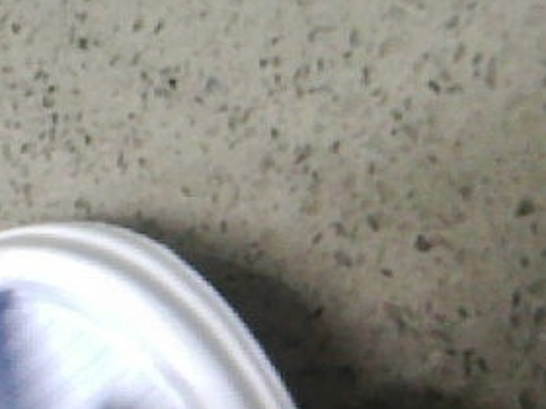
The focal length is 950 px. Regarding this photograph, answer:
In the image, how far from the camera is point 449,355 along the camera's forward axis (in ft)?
0.418

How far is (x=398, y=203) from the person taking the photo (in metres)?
0.136

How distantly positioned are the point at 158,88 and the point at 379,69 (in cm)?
4.0

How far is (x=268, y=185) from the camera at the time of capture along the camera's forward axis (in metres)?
0.147

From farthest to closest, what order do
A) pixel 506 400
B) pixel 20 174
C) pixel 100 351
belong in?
pixel 20 174, pixel 100 351, pixel 506 400

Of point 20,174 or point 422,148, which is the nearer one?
point 422,148

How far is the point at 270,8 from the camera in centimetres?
15.5

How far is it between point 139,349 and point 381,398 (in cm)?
3.6

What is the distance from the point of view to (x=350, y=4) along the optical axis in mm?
148

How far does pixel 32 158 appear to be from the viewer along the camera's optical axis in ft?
0.571

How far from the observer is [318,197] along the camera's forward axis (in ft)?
0.467

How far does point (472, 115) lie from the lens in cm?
13.4

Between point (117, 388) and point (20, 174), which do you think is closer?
point (117, 388)

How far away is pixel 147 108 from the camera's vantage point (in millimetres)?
163

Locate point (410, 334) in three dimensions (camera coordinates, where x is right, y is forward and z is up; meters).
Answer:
(0.019, 0.131, -0.018)

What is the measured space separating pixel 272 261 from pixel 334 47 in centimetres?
3.4

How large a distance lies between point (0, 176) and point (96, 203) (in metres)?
0.025

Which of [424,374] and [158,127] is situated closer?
[424,374]

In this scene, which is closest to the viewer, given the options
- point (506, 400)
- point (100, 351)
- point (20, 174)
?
point (506, 400)

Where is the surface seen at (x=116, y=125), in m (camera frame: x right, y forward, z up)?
(-0.027, 0.165, 0.014)

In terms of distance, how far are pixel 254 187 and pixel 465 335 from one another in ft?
0.132

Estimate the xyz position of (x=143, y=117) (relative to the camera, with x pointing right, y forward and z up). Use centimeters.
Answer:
(-2.2, 16.3, 1.5)
